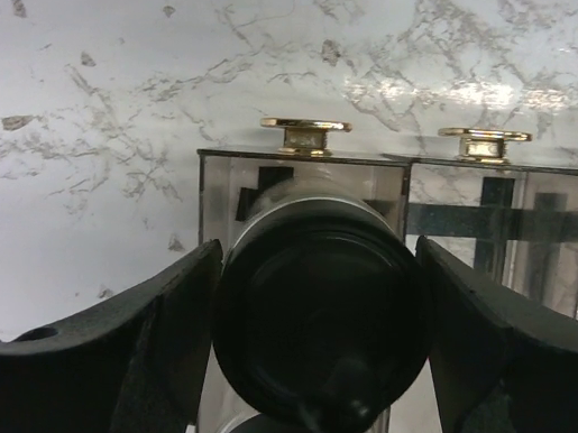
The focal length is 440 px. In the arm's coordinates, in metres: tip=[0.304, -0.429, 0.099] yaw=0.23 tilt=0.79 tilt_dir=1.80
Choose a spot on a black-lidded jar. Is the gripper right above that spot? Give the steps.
Black-lidded jar: pixel (320, 339)
Going straight down, the gripper lands at: (319, 250)
Gap right in the image ≈ 0.001 m
Gap up in the image ≈ -0.014 m
Image right, in the arm's axes = (cos(yaw), sin(yaw)) = (cos(0.23), sin(0.23)) = (0.974, 0.228)
Image up, in the arm's axes = (-sin(yaw), cos(yaw)) = (-0.228, 0.974)
Move = gap right × image right + gap up × image up = 0.001 × (0.974, 0.228) + (-0.014) × (-0.228, 0.974) = (0.004, -0.013) m
Target = tip + move = (0.304, -0.429) + (0.004, -0.013) = (0.308, -0.442) m
Distance to move = √(0.004² + (-0.013)²) = 0.014 m
Lined up (within 0.02 m)? 0.014 < 0.02, so yes
